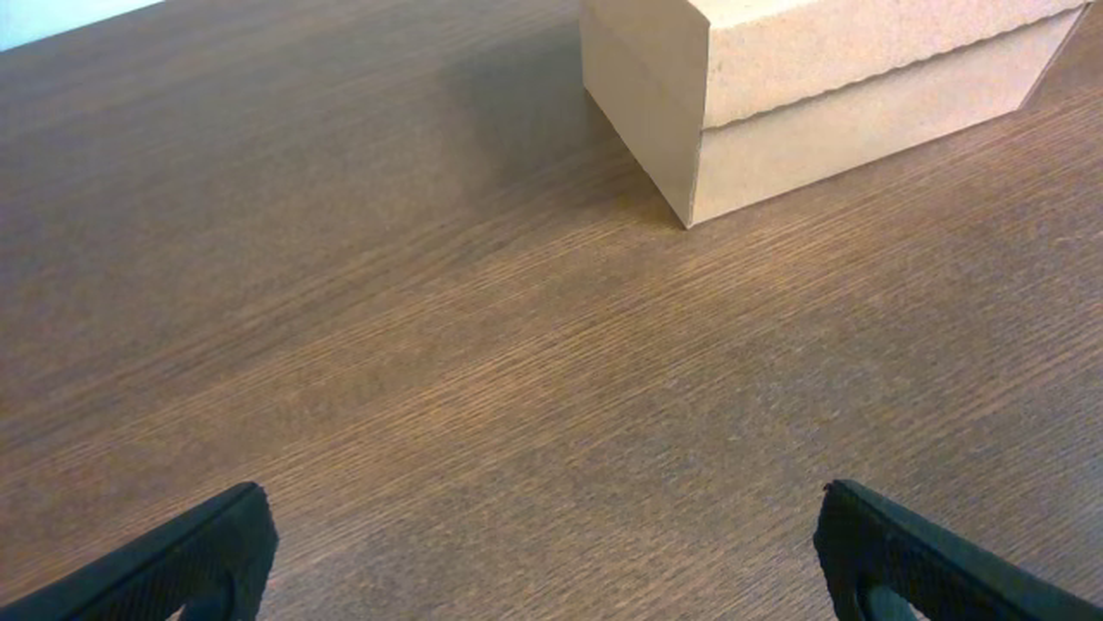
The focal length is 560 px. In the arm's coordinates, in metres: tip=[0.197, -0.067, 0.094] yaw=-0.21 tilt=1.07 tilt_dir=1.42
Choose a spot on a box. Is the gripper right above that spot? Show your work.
Box: pixel (760, 94)
Where the gripper would land: (584, 603)
Gap right in the image ≈ 0.076 m
Gap up in the image ≈ 0.161 m
Image right, in the arm's axes = (cos(yaw), sin(yaw)) = (cos(-0.21), sin(-0.21)) = (0.978, -0.208)
Image up, in the arm's axes = (-sin(yaw), cos(yaw)) = (0.208, 0.978)
Move = gap right × image right + gap up × image up = 0.076 × (0.978, -0.208) + 0.161 × (0.208, 0.978) = (0.108, 0.142) m
Target = tip + move = (0.197, -0.067) + (0.108, 0.142) = (0.305, 0.075) m
Distance to move = √(0.108² + 0.142²) = 0.178 m
Lined up (within 0.02 m)? 0.178 ≥ 0.02, so no
